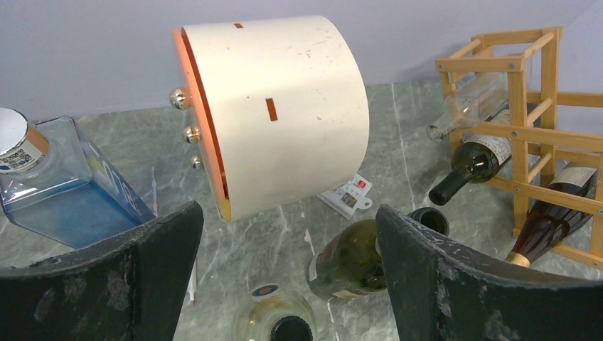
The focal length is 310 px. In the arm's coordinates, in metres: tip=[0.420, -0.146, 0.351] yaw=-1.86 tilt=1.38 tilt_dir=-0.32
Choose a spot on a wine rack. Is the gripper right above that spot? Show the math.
Wine rack: at (547, 142)
Going straight down, the gripper lands at: (254, 291)
Gap right in the image ≈ 0.382 m
Gap up in the image ≈ 0.185 m
Image right, in the arm's axes = (cos(yaw), sin(yaw)) = (cos(-1.86), sin(-1.86)) = (-0.285, -0.958)
Image up, in the arm's axes = (-sin(yaw), cos(yaw)) = (0.958, -0.285)
Move = gap right * image right + gap up * image up = 0.382 * (-0.285, -0.958) + 0.185 * (0.958, -0.285) = (0.068, -0.419) m
Target = tip + move = (0.420, -0.146) + (0.068, -0.419) = (0.488, -0.565) m
Length of the move = sqrt(0.068^2 + (-0.419)^2) = 0.424 m
Lined up (within 0.02 m)? 0.424 >= 0.02, so no
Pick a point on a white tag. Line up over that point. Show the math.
White tag: at (346, 199)
Going straight down, the gripper lands at: (254, 291)
Gap right in the image ≈ 0.144 m
Gap up in the image ≈ 0.153 m
Image right, in the arm's axes = (cos(yaw), sin(yaw)) = (cos(-1.86), sin(-1.86)) = (-0.285, -0.958)
Image up, in the arm's axes = (-sin(yaw), cos(yaw)) = (0.958, -0.285)
Move = gap right * image right + gap up * image up = 0.144 * (-0.285, -0.958) + 0.153 * (0.958, -0.285) = (0.106, -0.182) m
Target = tip + move = (0.420, -0.146) + (0.106, -0.182) = (0.526, -0.328) m
Length of the move = sqrt(0.106^2 + (-0.182)^2) = 0.211 m
Lined up to begin with (within 0.02 m)? 0.211 >= 0.02, so no
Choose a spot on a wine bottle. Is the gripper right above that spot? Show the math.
Wine bottle: at (346, 275)
Going straight down, the gripper lands at: (254, 291)
Gap right in the image ≈ 0.081 m
Gap up in the image ≈ -0.003 m
Image right, in the arm's axes = (cos(yaw), sin(yaw)) = (cos(-1.86), sin(-1.86)) = (-0.285, -0.958)
Image up, in the arm's axes = (-sin(yaw), cos(yaw)) = (0.958, -0.285)
Move = gap right * image right + gap up * image up = 0.081 * (-0.285, -0.958) + (-0.003) * (0.958, -0.285) = (-0.026, -0.077) m
Target = tip + move = (0.420, -0.146) + (-0.026, -0.077) = (0.394, -0.223) m
Length of the move = sqrt((-0.026)^2 + (-0.077)^2) = 0.081 m
Lined up (within 0.02 m)? 0.081 >= 0.02, so no
